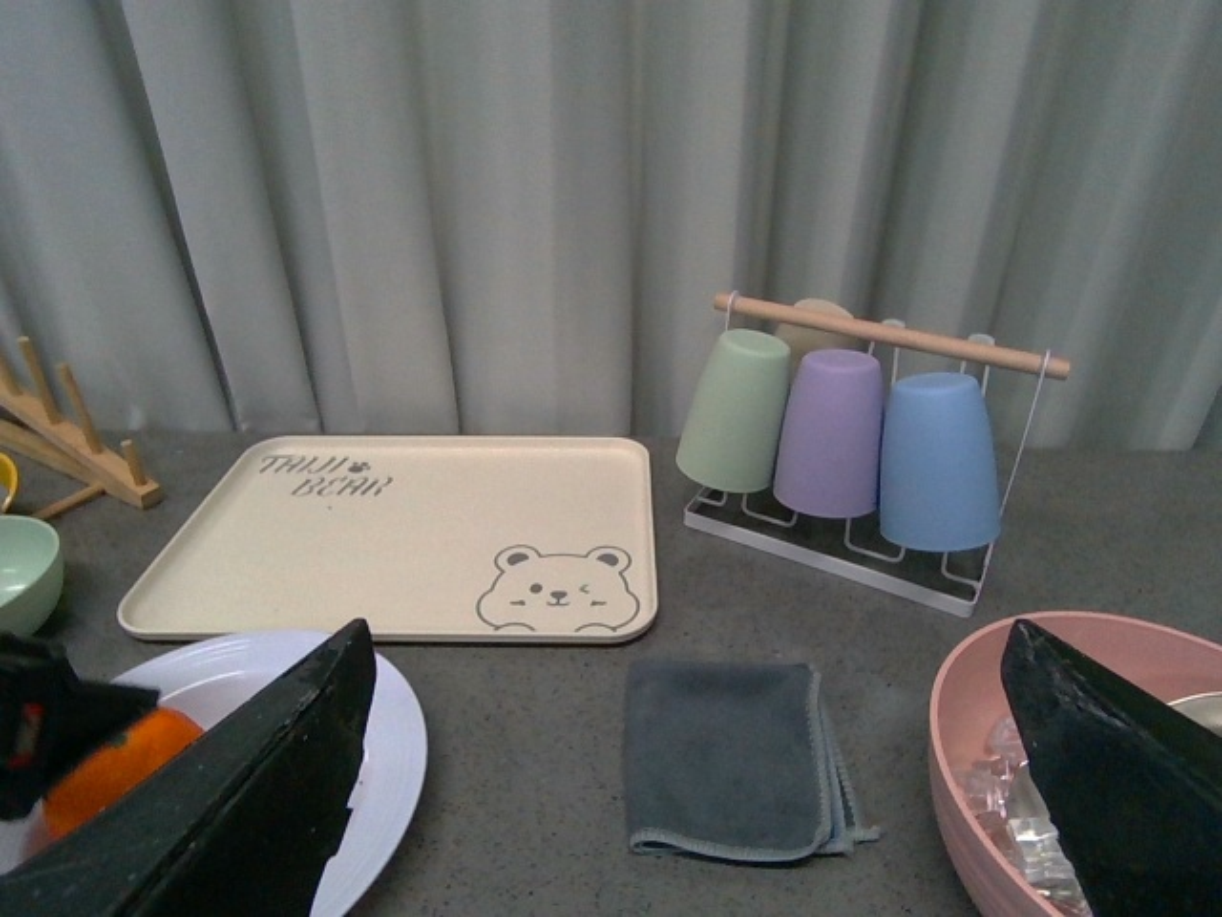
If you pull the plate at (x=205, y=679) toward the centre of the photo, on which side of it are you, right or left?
right
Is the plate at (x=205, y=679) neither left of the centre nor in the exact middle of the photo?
no
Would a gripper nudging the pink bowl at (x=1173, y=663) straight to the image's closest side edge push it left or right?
right
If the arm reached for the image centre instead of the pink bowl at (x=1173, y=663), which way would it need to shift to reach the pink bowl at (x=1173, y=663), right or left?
right
